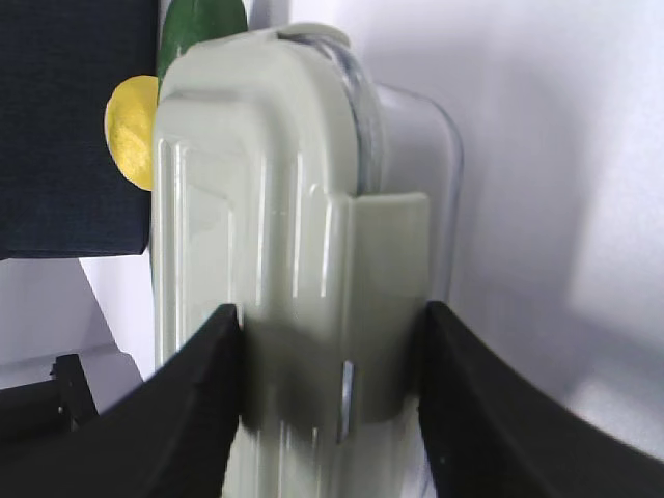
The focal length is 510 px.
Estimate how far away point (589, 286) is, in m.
0.111
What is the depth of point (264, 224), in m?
0.102
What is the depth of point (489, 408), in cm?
7.6
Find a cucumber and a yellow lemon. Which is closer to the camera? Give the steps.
Cucumber: at (194, 21), depth ≈ 20.2 cm
Yellow lemon: at (132, 104), depth ≈ 26.6 cm
Comparison: 20.2 < 26.6
Answer: cucumber
